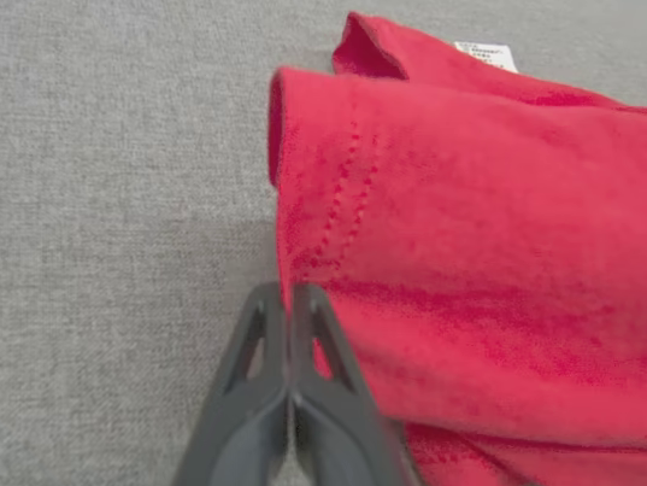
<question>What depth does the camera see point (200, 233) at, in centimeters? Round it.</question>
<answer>Approximately 16 centimeters.</answer>
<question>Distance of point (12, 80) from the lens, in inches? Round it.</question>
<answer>It's roughly 7 inches from the lens.</answer>
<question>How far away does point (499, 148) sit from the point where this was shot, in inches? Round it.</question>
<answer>I'd say 5 inches.</answer>
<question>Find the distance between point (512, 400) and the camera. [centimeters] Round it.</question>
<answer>About 13 centimeters.</answer>
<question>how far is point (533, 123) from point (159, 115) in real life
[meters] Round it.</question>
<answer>Roughly 0.11 meters.</answer>
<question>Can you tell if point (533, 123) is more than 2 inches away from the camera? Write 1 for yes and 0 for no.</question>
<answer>1</answer>
